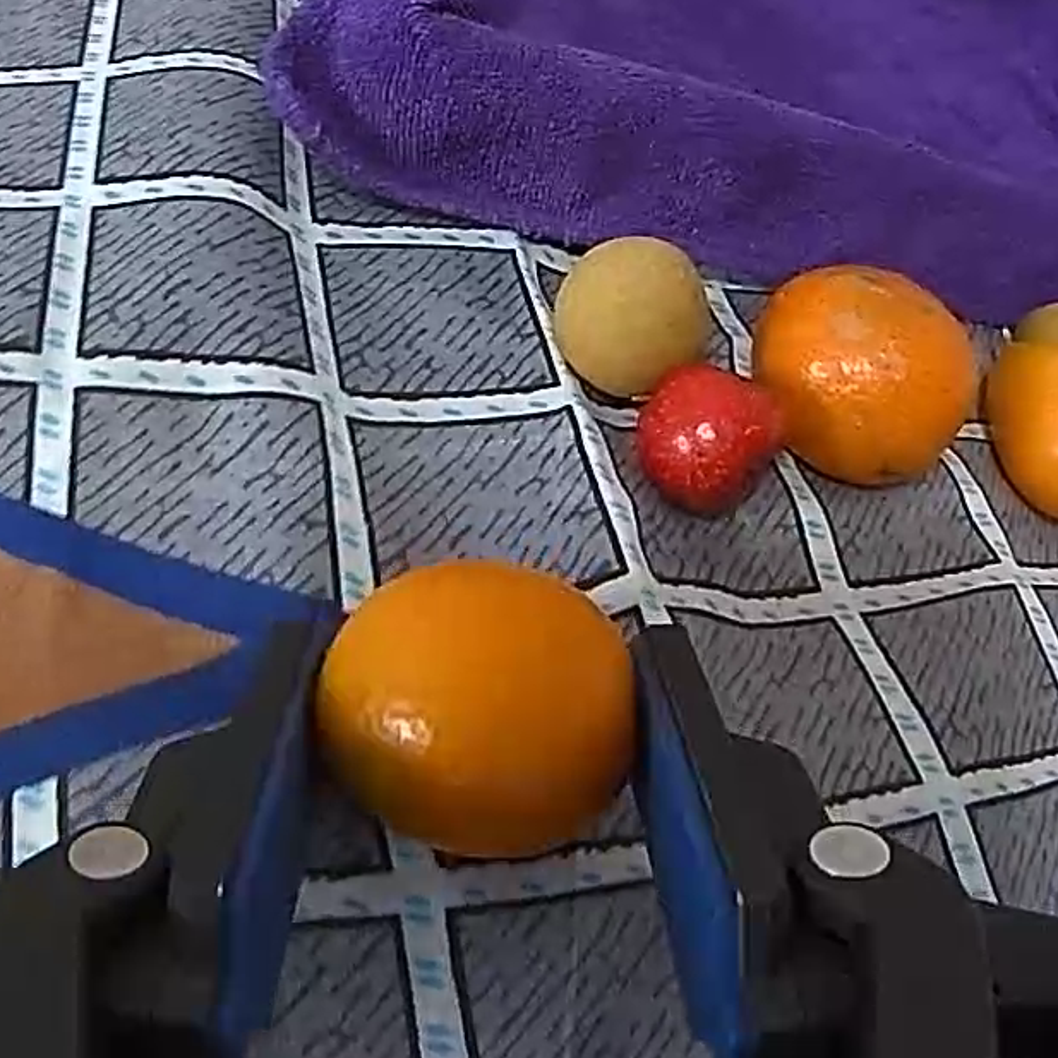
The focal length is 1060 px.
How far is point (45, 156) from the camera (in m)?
0.172
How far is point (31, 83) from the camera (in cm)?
18.5
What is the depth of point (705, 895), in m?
0.074
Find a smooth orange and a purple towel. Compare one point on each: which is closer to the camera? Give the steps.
Smooth orange: at (477, 691), depth ≈ 9.8 cm
Purple towel: at (630, 18), depth ≈ 26.9 cm
Compare the depths: 9.8 < 26.9
Answer: smooth orange
